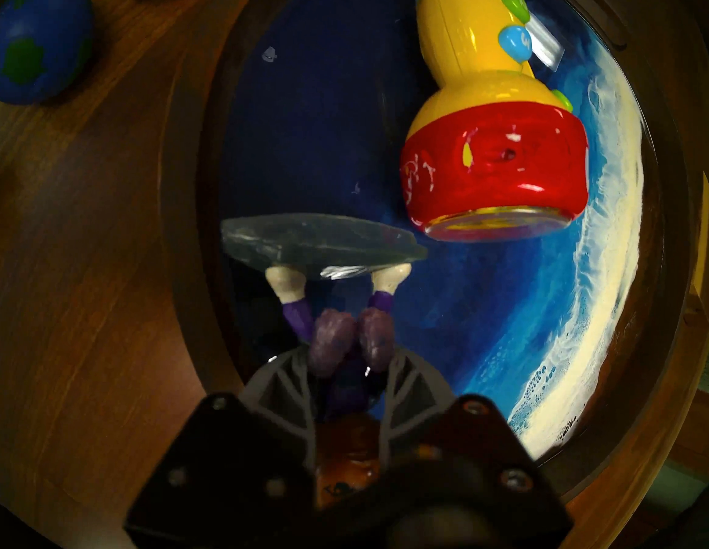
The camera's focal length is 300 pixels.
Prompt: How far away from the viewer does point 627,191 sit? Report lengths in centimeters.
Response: Depth: 22.0 cm.

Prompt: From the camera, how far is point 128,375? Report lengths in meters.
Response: I'd say 0.135 m.

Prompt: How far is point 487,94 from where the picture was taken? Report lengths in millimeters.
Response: I'd estimate 93 mm.

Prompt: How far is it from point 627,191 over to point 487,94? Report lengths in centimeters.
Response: That's roughly 22.9 cm.

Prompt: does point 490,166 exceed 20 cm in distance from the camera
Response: no

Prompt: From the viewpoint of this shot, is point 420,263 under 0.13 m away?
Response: no

